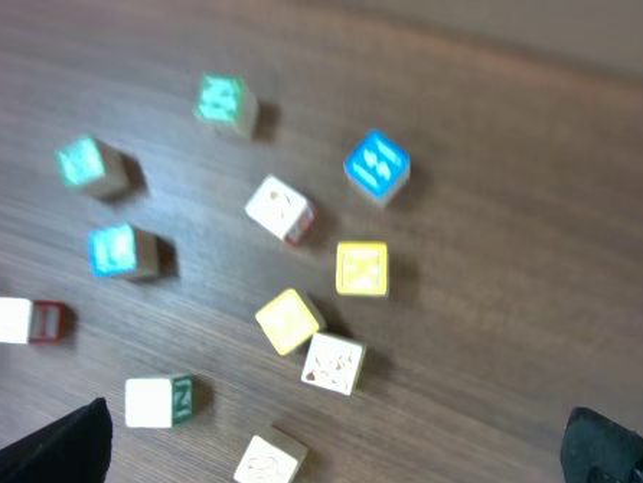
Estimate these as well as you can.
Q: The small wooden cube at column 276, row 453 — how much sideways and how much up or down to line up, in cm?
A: 3.7 to the left, 15.0 down
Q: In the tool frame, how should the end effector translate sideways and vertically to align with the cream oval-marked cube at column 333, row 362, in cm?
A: 0.3 to the left, 10.2 down
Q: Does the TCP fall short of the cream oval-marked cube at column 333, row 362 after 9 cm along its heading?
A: Yes.
